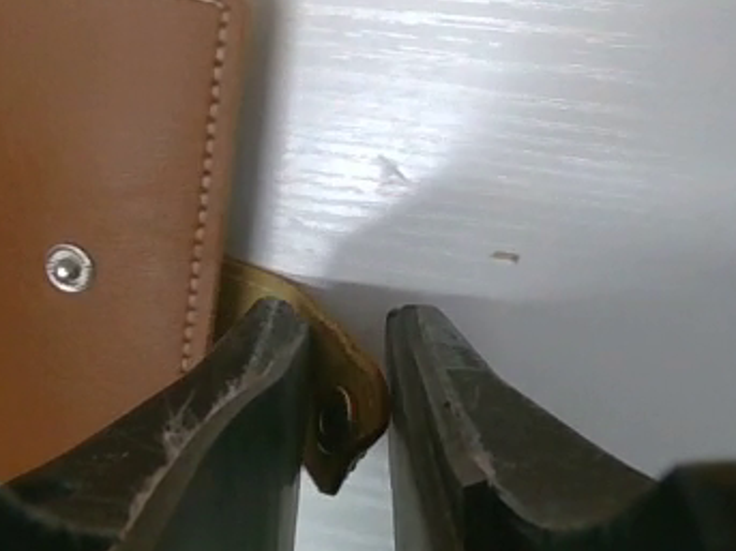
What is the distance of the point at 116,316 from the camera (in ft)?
0.51

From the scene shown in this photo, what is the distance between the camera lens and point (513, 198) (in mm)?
141

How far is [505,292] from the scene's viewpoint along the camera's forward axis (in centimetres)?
14.7

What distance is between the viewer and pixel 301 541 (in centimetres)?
17.9

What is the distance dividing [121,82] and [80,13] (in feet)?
0.04

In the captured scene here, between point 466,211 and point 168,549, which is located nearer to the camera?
point 168,549

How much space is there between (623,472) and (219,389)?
0.145 feet

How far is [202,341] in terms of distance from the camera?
0.15m

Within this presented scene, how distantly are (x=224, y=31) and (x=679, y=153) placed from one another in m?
0.07

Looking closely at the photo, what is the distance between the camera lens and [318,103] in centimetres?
14.8

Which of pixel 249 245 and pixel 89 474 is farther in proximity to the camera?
pixel 249 245

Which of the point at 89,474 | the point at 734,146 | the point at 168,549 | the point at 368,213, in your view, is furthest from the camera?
the point at 368,213

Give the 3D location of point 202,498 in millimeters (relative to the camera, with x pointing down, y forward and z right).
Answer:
(17, 72, -13)

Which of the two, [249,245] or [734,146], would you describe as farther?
[249,245]

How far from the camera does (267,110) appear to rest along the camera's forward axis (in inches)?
5.96

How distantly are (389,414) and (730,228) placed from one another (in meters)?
0.06

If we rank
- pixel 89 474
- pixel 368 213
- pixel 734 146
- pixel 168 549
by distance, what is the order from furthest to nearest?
1. pixel 368 213
2. pixel 734 146
3. pixel 89 474
4. pixel 168 549

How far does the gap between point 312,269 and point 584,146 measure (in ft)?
0.17

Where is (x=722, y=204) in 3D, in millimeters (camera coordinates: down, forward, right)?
(-10, 131, 50)

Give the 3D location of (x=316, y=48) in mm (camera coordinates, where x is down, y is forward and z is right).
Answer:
(-36, 145, -8)

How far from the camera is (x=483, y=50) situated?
135 mm

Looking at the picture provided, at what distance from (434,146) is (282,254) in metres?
0.03

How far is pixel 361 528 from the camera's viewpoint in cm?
17.3
